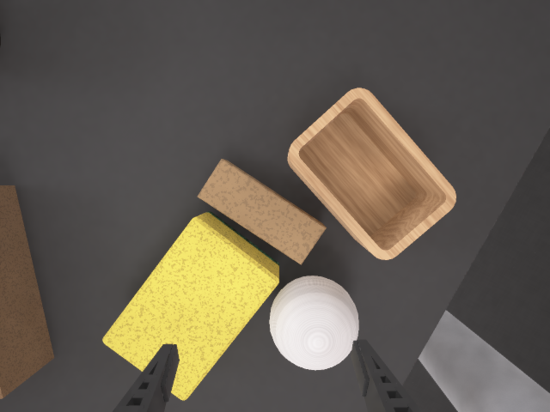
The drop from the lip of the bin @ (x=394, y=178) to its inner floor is 4.2 cm.
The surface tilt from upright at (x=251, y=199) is 90°.
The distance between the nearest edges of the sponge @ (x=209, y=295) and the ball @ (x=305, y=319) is 0.6 cm.
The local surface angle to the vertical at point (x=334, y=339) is 69°.
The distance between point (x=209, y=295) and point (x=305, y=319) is 6.0 cm.
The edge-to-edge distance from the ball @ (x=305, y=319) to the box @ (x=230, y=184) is 0.8 cm.
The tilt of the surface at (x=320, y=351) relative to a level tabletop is 11°.
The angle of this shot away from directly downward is 5°.
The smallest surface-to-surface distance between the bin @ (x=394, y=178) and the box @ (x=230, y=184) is 0.9 cm.
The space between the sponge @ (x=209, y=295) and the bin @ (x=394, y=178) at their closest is 5.2 cm.
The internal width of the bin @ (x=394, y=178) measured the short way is 4.7 cm.
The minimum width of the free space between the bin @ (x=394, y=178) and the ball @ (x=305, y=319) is 2.9 cm.
